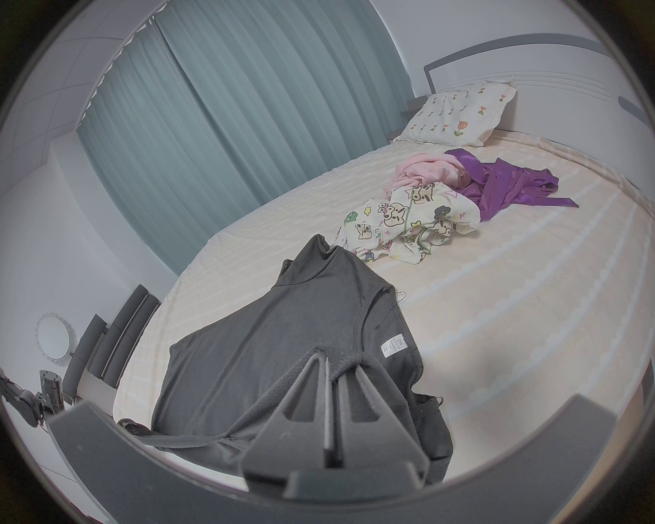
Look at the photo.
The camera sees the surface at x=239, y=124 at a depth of 115.4 centimetres.
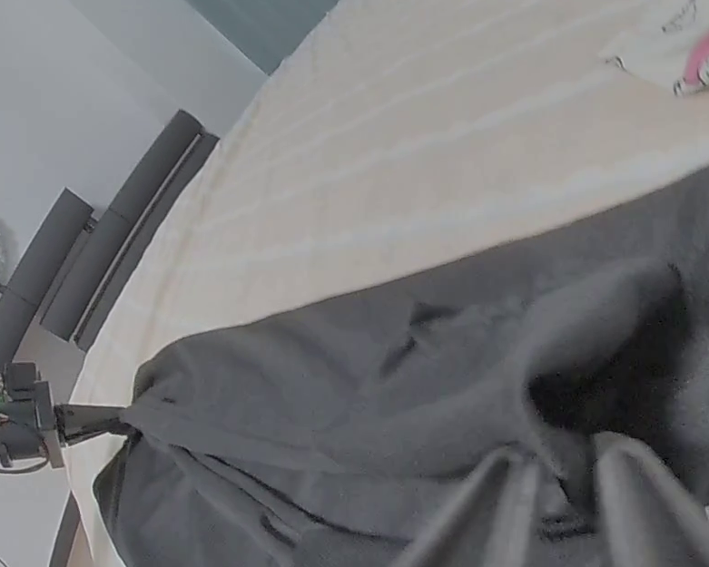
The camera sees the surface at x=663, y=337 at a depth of 11.0 centimetres.
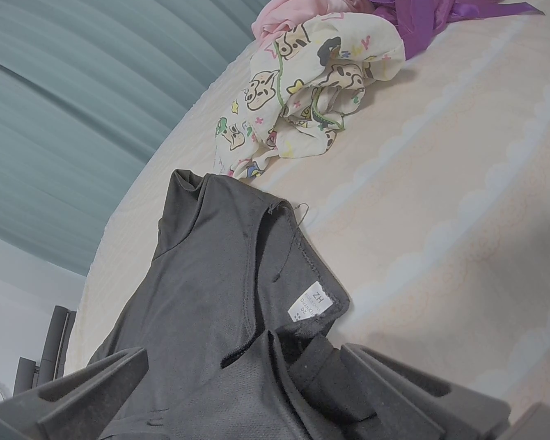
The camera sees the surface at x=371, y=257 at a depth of 13.3 centimetres.
